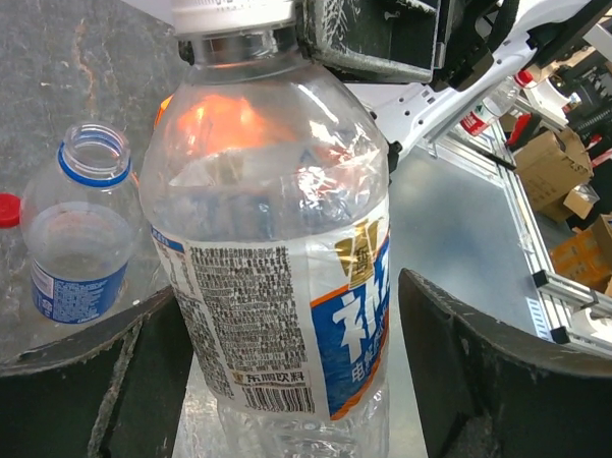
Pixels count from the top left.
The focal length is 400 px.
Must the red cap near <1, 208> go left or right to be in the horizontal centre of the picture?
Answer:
right
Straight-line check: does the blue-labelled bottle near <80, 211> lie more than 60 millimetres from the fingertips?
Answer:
yep
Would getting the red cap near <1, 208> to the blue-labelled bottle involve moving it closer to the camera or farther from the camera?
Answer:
closer
